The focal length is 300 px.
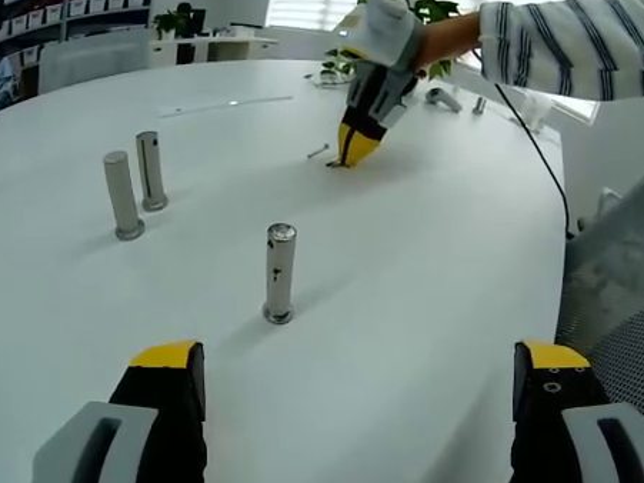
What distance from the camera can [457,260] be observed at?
0.24 metres

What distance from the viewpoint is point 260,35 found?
347.4 cm

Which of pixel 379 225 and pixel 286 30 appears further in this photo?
pixel 286 30

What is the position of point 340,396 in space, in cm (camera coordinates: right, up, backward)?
(0.8, -8.0, -14.1)

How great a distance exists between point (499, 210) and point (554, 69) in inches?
7.39

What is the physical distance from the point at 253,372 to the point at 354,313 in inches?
2.89

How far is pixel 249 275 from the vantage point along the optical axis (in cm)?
19.8

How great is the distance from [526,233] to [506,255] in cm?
7.3

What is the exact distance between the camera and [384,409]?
0.450ft

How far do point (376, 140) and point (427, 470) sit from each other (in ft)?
1.01

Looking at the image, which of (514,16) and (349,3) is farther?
(349,3)

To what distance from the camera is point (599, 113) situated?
51.10 inches

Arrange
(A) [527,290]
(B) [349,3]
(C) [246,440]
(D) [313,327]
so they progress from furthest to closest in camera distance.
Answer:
(B) [349,3] > (A) [527,290] > (D) [313,327] > (C) [246,440]

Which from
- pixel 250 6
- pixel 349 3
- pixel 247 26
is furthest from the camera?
pixel 250 6

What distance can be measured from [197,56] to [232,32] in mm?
695

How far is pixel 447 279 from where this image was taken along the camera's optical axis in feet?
0.72

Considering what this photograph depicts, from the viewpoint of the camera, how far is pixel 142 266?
18.4cm

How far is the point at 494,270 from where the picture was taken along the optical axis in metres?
0.24

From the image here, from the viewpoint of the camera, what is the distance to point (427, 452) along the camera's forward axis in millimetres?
117

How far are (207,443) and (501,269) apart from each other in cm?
26.0

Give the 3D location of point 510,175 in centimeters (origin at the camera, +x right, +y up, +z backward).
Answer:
(33.1, 11.3, -44.9)

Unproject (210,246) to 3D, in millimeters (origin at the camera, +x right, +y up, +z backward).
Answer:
(-82, -5, -213)

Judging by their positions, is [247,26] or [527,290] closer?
[527,290]
